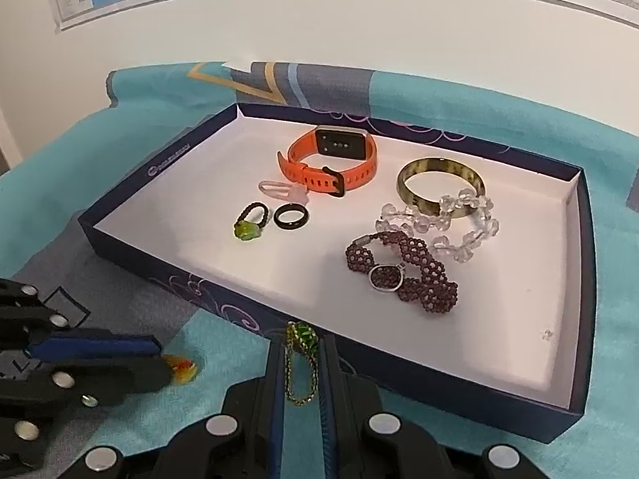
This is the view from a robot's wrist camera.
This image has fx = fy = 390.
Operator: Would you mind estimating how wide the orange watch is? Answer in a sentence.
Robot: I'd say 2.8 in.
